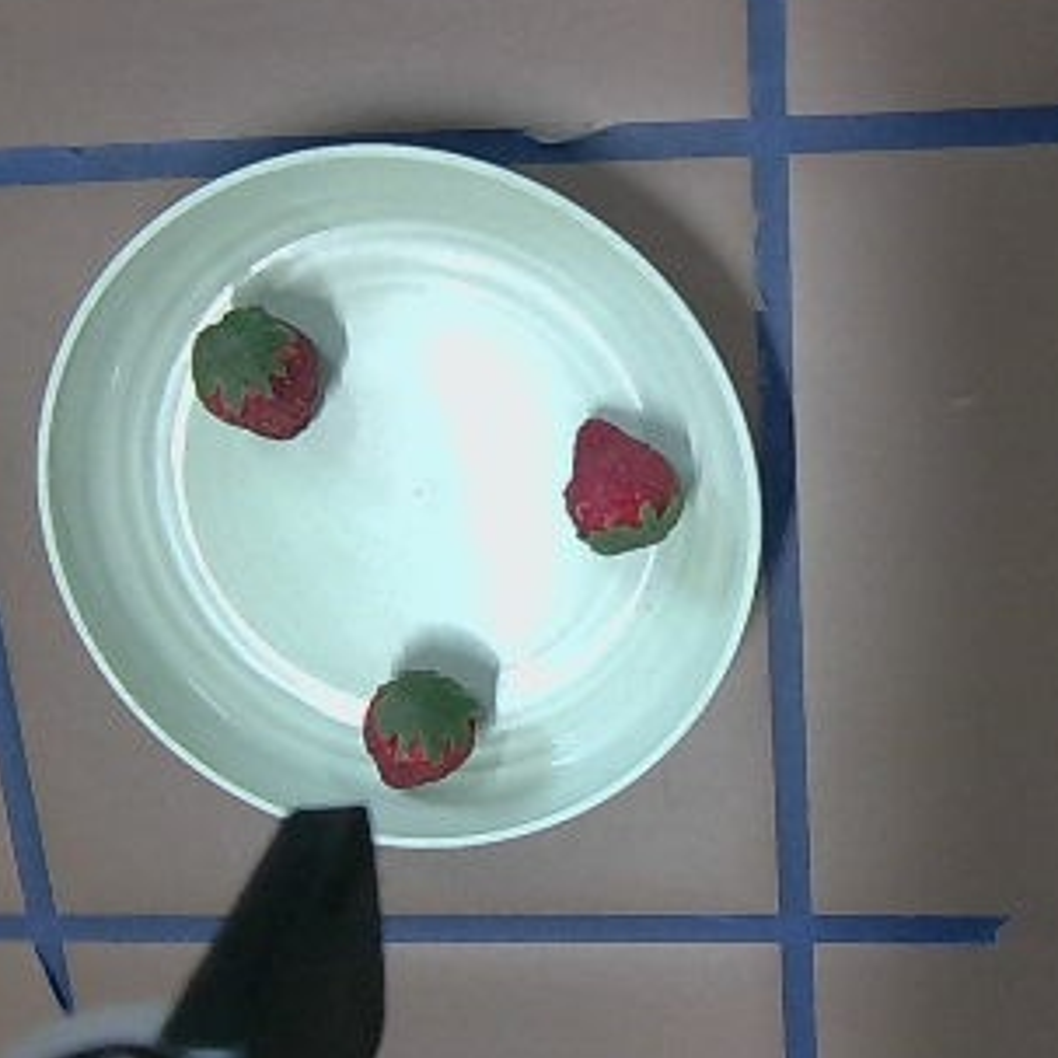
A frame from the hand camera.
Suppose the image is cut down the middle and the two halves trade places. Would the part of the plate at (249, 581) then sit in the right-hand half?
Answer: Yes
Would someone who claims the red strawberry at (256, 378) lies left of the image centre be mistaken?
Answer: No
To move the red strawberry at (256, 378) toward the frame edge it is already nearest, should the wrist yaw right or left?
Answer: Right
Suppose the lens faces south horizontally: is the plate at (249, 581) more to the west or east of the image centre?
Answer: East
